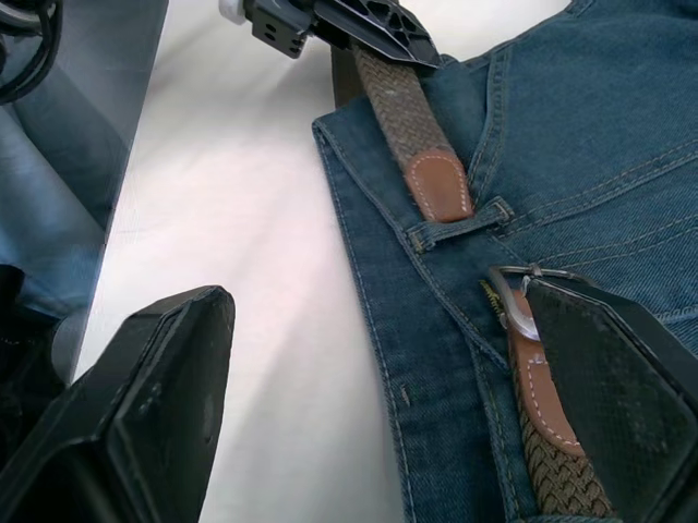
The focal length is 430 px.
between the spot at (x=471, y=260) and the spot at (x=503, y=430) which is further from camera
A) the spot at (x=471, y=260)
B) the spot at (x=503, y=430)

A) the spot at (x=471, y=260)

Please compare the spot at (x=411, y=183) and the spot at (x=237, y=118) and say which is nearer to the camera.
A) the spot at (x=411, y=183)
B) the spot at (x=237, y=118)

A) the spot at (x=411, y=183)

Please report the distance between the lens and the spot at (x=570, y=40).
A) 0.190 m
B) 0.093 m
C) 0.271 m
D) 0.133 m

C) 0.271 m

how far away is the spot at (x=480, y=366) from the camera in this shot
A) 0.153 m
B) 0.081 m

A) 0.153 m

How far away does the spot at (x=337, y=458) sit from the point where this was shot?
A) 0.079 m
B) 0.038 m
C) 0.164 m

C) 0.164 m

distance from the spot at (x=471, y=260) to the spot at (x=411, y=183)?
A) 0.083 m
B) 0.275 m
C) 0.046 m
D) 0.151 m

C) 0.046 m

